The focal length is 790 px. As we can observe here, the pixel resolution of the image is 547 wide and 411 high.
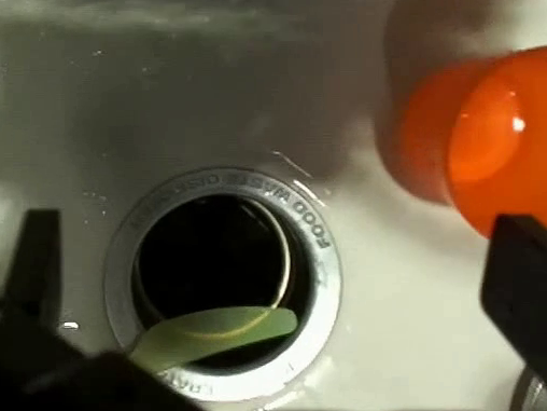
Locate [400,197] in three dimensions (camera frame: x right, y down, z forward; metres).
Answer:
(0.057, -0.004, 0.389)

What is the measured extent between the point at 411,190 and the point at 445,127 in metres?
0.078

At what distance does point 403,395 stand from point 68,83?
0.219 metres

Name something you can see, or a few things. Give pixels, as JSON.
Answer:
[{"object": "drain ring", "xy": [322, 261]}]

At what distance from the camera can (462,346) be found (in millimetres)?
406

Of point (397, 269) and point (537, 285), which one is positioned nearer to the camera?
point (537, 285)

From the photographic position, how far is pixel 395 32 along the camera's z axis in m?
0.373

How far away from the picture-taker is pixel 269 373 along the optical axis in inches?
15.44

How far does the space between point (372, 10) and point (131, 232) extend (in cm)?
15.0

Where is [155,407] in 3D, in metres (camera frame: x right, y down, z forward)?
(-0.013, 0.023, 0.089)

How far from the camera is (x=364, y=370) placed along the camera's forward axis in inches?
15.77

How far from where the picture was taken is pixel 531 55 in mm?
309

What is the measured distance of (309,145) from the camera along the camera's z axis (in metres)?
0.376

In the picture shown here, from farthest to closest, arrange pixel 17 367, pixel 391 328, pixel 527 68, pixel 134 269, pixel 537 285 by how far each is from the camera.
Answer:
pixel 391 328, pixel 134 269, pixel 527 68, pixel 537 285, pixel 17 367

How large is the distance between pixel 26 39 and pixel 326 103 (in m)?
0.141

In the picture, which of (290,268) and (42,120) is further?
(290,268)

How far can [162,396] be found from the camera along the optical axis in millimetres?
92

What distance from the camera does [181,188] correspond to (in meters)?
0.369
